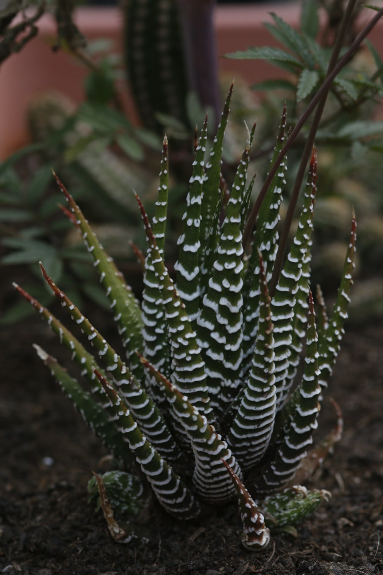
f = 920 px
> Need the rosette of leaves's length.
13 centimeters
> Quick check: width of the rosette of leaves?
9 centimeters
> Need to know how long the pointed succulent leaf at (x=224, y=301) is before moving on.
9 centimeters
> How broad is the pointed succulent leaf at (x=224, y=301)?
1 centimeter
